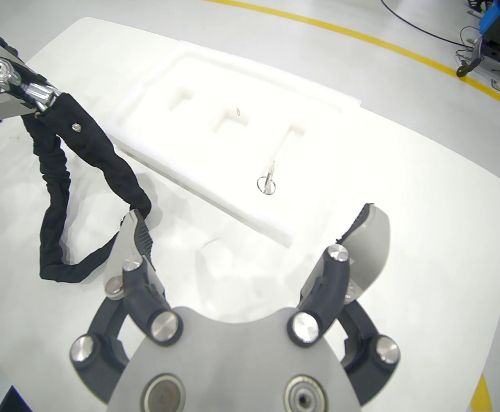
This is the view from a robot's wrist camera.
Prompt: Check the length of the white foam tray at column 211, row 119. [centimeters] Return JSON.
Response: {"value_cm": 32.2}

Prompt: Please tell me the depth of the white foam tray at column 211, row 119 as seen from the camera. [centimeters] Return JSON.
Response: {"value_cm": 25.5}

